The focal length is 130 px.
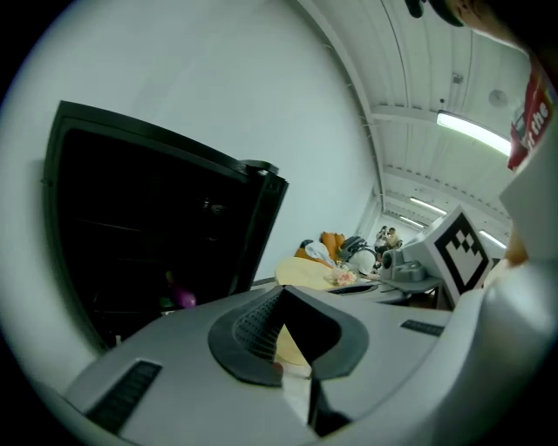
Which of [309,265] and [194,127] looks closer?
[194,127]

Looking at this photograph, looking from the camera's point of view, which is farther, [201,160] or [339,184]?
[339,184]

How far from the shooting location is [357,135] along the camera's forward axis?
1.556 metres

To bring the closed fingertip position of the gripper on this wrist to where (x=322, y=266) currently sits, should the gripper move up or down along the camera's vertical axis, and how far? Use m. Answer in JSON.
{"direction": "down", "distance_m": 0.248}

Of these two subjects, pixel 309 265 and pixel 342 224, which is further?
pixel 342 224

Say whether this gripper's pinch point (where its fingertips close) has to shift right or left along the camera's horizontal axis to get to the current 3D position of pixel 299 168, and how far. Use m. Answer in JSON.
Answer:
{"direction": "right", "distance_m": 0.170}

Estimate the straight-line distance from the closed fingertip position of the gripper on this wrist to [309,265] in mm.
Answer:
724

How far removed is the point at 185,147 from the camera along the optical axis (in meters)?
0.150

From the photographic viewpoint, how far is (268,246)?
4.100 ft

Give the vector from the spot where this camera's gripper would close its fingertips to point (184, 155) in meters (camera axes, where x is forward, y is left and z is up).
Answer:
(0.044, 0.145, 0.149)

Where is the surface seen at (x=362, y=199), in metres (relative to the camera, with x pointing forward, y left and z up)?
(2.630, -1.845, 0.478)

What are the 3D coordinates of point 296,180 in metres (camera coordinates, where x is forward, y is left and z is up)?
(1.142, -0.149, 0.364)

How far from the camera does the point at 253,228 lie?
0.241 m

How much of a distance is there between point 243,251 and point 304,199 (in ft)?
3.806

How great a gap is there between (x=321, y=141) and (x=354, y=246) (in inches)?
53.41

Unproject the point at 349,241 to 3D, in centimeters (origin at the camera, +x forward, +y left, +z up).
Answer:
(169.1, -96.9, -28.4)

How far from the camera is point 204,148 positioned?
16.9cm

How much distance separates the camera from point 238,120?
64.4 cm

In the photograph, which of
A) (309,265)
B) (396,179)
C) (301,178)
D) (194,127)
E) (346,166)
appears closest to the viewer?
(194,127)

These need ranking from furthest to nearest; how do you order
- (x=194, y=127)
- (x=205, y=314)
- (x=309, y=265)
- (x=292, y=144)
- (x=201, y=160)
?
(x=292, y=144) > (x=309, y=265) > (x=194, y=127) > (x=201, y=160) > (x=205, y=314)

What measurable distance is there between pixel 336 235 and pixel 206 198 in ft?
7.075

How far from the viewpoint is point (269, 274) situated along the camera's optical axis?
1.467 metres

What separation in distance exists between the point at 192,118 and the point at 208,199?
60.7 centimetres

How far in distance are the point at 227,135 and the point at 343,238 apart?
7.270 feet

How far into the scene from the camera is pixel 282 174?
102.2 cm

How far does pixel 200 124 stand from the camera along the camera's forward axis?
53.4 centimetres
